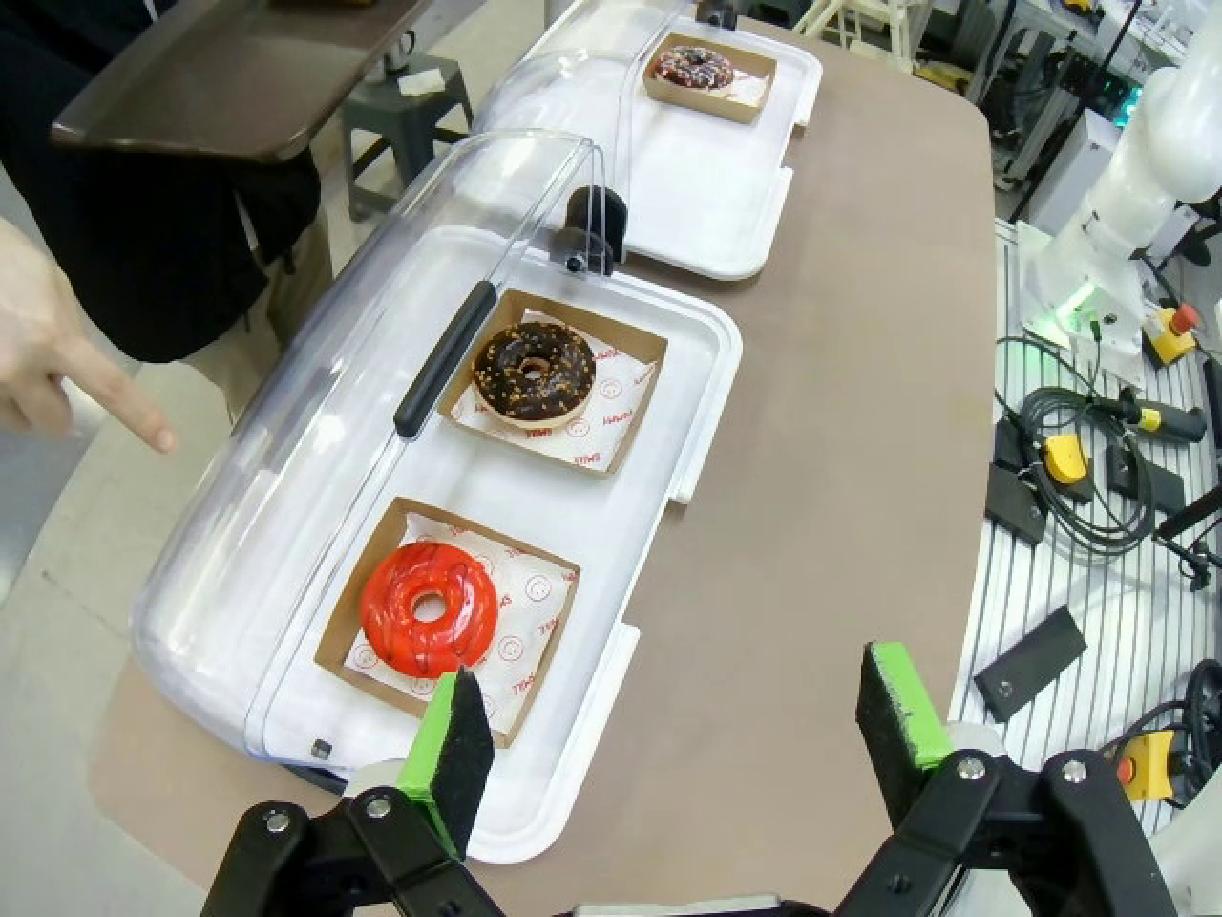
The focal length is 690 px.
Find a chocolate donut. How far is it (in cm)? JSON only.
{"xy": [537, 367], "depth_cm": 52.4}
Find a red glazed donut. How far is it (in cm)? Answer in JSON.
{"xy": [417, 648], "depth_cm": 42.2}
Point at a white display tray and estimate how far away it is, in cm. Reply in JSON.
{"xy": [592, 520], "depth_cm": 50.5}
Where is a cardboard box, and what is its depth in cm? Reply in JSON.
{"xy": [749, 62], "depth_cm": 75.0}
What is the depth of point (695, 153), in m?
0.703
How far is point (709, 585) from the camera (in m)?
0.515
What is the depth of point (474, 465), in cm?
50.8
